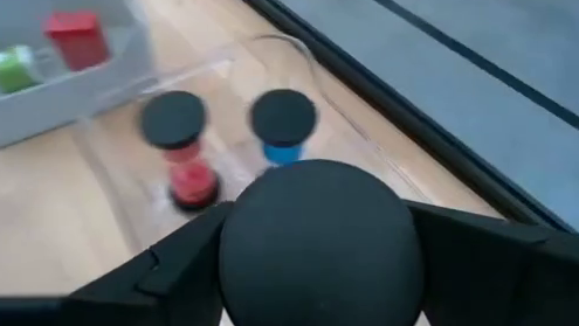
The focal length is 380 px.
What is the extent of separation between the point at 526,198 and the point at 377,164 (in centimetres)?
12.5

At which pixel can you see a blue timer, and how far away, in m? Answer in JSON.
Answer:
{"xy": [283, 129], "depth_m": 0.243}

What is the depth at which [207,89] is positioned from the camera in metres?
0.398

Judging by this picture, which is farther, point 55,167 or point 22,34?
point 22,34

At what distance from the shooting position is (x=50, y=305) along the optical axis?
0.112ft

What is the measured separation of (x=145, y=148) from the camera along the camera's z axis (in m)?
0.354

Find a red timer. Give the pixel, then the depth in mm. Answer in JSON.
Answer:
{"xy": [180, 153], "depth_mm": 256}

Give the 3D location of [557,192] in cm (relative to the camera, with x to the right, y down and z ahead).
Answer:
(94.1, 10.2, 134.5)

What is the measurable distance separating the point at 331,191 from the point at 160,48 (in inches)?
15.75

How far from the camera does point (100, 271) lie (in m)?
0.291

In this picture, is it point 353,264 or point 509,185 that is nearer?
point 353,264

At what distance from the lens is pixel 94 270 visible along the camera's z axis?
0.956 ft

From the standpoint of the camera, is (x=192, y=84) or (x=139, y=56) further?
(x=192, y=84)

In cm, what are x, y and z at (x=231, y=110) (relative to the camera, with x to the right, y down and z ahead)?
(-6.0, -5.4, 38.4)

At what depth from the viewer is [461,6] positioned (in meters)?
1.905

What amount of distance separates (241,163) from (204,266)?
27.5 centimetres

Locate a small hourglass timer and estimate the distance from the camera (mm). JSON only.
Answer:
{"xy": [321, 251], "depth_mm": 84}

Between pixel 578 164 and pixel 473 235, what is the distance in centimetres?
169.2

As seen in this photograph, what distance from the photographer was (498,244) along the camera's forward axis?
66 mm

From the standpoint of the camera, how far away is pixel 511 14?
188.5cm
